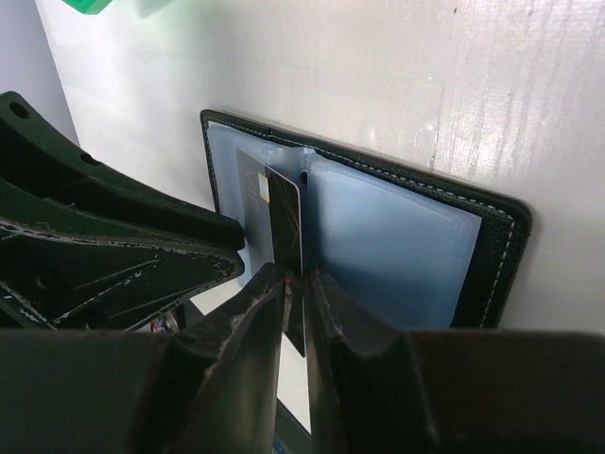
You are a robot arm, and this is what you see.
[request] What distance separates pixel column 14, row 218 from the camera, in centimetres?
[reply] About 12.8 cm.
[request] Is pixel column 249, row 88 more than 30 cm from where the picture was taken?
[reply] No.
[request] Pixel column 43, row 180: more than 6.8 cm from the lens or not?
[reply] Yes.
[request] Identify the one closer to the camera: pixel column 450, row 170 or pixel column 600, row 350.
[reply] Pixel column 600, row 350.
